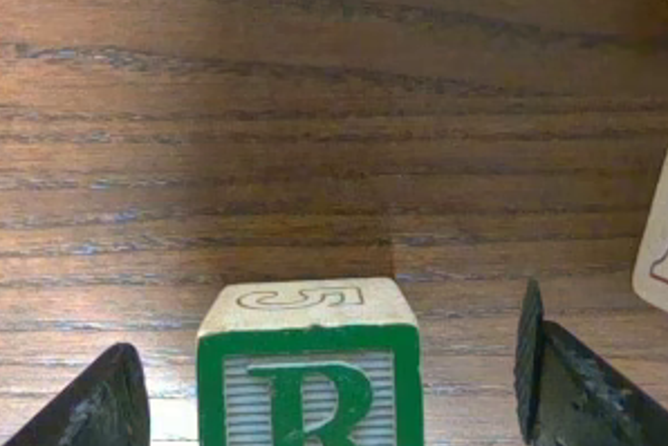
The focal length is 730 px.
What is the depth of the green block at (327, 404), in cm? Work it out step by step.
Real size ≈ 2.9 cm
Endpoints: (200, 411), (420, 400)
Size in pixels = √((420 - 200)² + (411 - 400)²) = 220 px
Distance = focal length × real size / size in pixels = 730 × 2.9 / 220 = 9.6 cm
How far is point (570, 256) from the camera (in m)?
0.128
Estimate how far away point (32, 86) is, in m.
0.127
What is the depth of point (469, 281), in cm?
12.8
